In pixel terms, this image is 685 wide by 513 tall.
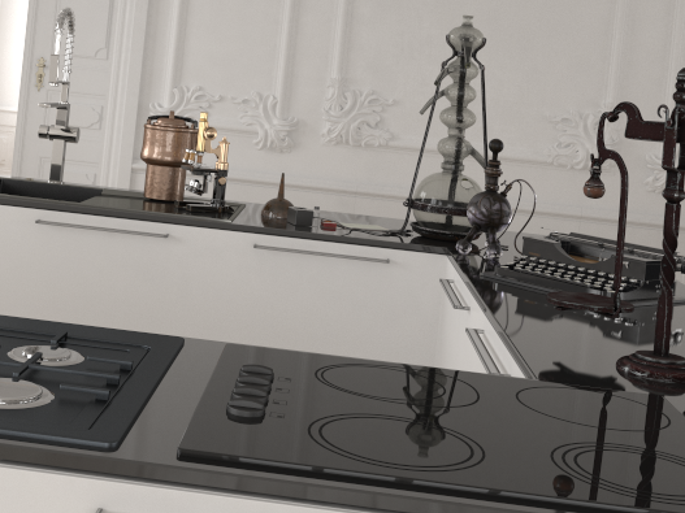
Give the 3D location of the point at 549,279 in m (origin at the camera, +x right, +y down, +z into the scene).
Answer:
(0.45, 0.05, 2.62)

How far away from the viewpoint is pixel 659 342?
190 centimetres

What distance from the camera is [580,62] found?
19.7ft

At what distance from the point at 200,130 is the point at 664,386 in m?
1.91

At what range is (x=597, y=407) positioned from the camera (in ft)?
5.27

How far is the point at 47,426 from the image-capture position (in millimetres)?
1239

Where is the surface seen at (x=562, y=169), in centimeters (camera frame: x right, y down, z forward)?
(114, -46, 609)

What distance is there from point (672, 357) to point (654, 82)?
4.41 metres

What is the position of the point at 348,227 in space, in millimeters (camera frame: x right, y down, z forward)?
(18, -83, 3319)

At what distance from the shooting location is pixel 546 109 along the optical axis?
605cm

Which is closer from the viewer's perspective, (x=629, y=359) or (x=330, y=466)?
(x=330, y=466)

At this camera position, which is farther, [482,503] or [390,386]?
[390,386]

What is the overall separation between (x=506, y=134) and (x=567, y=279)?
3553 mm

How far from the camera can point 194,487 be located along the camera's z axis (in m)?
1.19

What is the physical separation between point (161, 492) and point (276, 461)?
121 mm

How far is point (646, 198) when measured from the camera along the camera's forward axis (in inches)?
241

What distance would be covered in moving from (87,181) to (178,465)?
5673 millimetres

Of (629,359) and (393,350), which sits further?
(393,350)

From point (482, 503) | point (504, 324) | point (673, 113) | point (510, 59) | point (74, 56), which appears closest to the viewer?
point (482, 503)

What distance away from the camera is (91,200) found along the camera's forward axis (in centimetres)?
343

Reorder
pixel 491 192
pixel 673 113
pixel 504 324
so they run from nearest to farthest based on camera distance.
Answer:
pixel 673 113 < pixel 504 324 < pixel 491 192

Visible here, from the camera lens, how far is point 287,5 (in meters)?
5.95

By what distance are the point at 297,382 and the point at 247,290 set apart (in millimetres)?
1689
